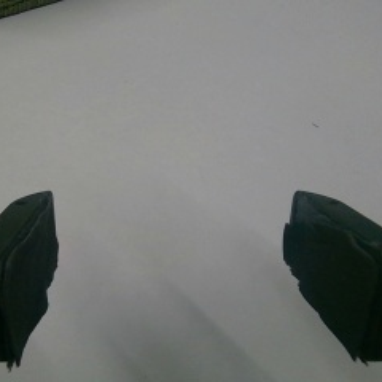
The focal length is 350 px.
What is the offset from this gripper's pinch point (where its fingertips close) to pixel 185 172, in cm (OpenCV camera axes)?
(0.4, -1.6, 6.7)

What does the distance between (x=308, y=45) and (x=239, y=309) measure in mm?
229

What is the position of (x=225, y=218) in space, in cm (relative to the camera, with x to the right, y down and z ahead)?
(1.5, 1.3, 16.3)

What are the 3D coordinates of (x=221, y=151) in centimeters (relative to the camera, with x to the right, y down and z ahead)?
(1.6, -2.1, 19.2)

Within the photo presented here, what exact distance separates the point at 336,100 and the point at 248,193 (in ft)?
0.347

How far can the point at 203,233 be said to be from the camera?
0.156m

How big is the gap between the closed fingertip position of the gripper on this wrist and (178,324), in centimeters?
4.6

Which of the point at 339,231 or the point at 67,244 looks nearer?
the point at 339,231

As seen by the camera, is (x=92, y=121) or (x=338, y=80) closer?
(x=92, y=121)

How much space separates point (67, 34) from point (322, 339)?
0.883 feet

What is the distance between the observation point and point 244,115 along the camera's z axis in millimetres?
217

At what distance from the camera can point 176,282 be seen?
139 millimetres

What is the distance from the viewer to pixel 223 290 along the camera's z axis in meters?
0.139

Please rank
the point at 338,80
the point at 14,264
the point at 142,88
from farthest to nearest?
1. the point at 338,80
2. the point at 142,88
3. the point at 14,264

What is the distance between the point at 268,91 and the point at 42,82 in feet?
0.494

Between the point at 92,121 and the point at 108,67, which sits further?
the point at 108,67

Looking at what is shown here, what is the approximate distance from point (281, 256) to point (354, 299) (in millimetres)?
76

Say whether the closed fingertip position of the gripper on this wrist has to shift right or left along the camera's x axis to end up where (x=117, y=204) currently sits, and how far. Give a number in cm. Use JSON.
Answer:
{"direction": "left", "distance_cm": 2.8}

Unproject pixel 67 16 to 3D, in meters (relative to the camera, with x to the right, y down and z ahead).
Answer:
(-0.108, -0.153, 0.289)

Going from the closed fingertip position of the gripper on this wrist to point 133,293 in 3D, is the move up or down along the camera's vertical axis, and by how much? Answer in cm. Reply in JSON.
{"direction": "down", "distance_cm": 3.4}

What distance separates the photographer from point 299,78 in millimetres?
250

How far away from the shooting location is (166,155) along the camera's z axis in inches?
7.35

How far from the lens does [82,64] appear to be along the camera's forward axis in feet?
0.786

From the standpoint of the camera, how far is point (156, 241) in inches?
5.93

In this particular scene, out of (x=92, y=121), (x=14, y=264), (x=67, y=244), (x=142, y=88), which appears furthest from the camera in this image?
(x=142, y=88)

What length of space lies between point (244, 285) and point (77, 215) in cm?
7.9

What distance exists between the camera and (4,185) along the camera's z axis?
0.160 meters
